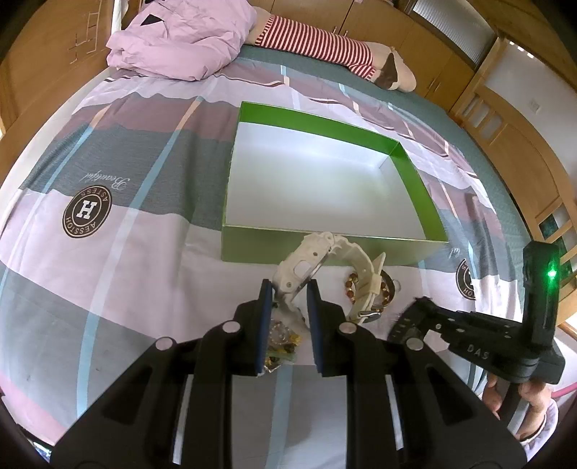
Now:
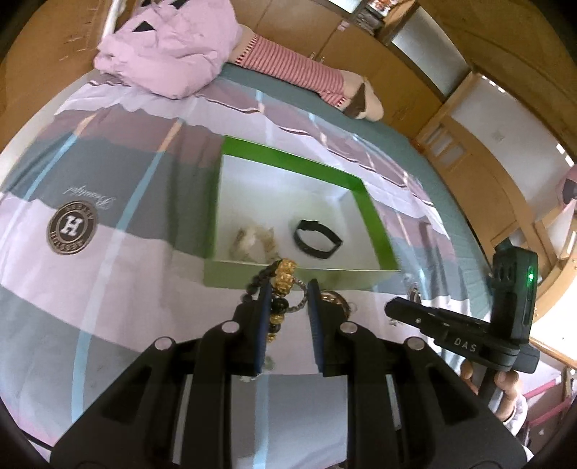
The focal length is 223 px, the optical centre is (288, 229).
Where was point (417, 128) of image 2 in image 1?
[452, 99]
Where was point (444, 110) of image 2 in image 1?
[477, 80]
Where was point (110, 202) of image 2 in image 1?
[125, 183]
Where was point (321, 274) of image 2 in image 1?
[360, 243]
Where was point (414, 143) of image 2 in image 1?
[451, 114]
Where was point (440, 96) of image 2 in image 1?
[471, 64]
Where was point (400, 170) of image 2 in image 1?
[441, 140]
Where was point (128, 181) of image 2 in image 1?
[145, 160]
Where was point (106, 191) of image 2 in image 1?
[121, 173]
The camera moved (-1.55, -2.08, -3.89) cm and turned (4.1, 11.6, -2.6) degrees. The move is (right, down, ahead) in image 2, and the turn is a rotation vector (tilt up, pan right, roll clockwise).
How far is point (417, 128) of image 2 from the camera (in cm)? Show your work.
In image 1: (452, 99)
Lens distortion: too large to triangulate
Depth: about 143.0 cm
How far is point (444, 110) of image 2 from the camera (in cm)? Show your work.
In image 1: (477, 80)
Lens distortion: too large to triangulate
Depth: about 122.7 cm
